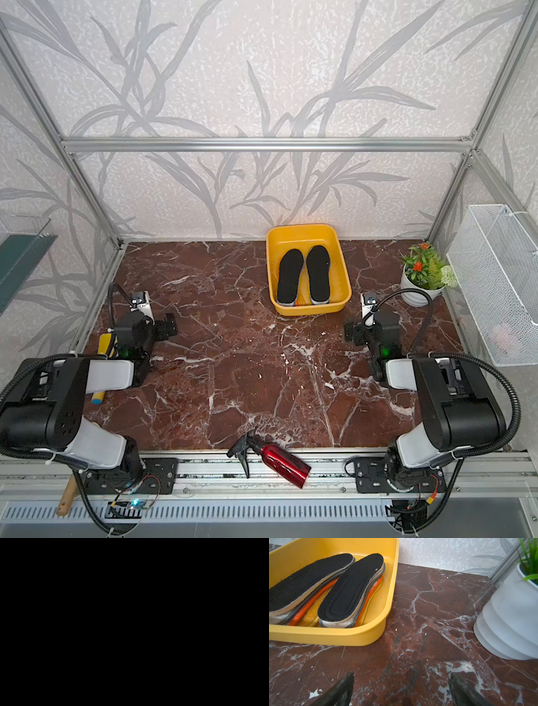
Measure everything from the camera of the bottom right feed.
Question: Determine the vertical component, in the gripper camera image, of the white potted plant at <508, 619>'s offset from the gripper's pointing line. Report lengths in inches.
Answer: The vertical component of the white potted plant at <508, 619>'s offset from the gripper axis, in the wrist image, is 1.2 in up.

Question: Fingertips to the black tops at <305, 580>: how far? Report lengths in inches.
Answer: Measured at the fingertips, my distance to the black tops at <305, 580> is 10.1 in.

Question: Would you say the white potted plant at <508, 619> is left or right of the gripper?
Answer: In the photo, the white potted plant at <508, 619> is found to the right of the gripper.

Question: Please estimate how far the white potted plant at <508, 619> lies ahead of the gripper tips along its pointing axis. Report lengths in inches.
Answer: In the pointing direction, the distance still to close between the jaws and the white potted plant at <508, 619> is 2.4 in.

